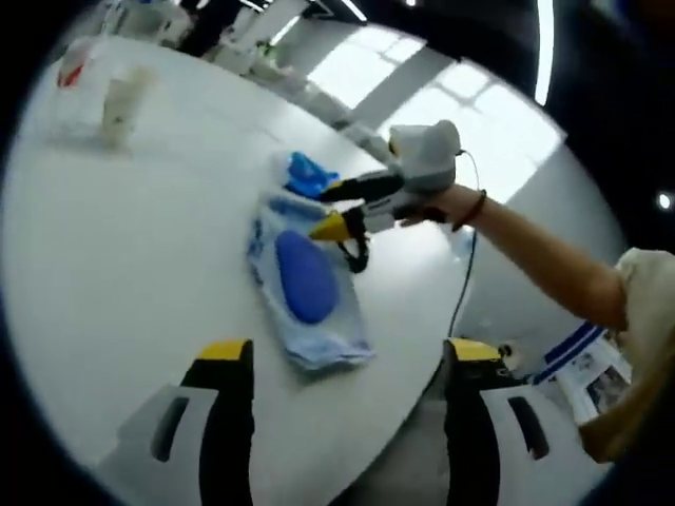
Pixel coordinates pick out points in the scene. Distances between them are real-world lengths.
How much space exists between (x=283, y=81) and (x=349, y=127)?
4.909 feet

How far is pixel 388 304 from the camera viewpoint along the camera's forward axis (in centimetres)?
34.1

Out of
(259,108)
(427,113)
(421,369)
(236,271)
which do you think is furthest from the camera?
(427,113)

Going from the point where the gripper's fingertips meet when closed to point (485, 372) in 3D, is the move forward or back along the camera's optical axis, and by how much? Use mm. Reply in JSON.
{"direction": "back", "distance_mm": 54}

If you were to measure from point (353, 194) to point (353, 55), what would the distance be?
4162mm

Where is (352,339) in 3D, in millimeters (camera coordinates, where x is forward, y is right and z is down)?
(227, 6, 100)

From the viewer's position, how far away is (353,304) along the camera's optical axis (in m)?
0.257

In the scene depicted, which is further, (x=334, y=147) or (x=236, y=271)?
(x=334, y=147)

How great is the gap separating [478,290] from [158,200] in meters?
2.264

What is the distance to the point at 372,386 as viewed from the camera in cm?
20.2

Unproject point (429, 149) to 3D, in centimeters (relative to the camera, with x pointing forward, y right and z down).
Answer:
(20.4, 8.5, -10.1)

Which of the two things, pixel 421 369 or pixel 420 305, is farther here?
pixel 420 305

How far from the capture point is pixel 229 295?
16.0 centimetres

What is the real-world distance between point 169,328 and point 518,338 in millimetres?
2397

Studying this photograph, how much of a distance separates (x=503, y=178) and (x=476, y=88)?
1.254 m

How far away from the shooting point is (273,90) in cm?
199.7

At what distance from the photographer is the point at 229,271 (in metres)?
0.175

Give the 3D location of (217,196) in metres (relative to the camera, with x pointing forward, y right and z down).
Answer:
(0.217, -0.144, -0.057)

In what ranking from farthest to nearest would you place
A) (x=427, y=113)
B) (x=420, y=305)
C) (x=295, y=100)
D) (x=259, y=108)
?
(x=427, y=113)
(x=295, y=100)
(x=259, y=108)
(x=420, y=305)

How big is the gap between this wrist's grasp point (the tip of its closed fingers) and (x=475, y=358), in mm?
75

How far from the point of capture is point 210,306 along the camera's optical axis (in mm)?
141

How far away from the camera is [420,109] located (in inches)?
90.55

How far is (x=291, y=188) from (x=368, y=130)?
1.346m

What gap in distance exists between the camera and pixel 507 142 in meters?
1.757

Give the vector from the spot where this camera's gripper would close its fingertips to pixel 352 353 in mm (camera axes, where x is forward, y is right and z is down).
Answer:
(68, 8, 48)

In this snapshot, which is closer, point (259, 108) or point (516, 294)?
point (259, 108)

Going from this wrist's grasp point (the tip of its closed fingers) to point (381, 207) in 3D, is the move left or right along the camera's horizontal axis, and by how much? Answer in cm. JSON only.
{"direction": "right", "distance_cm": 4.2}
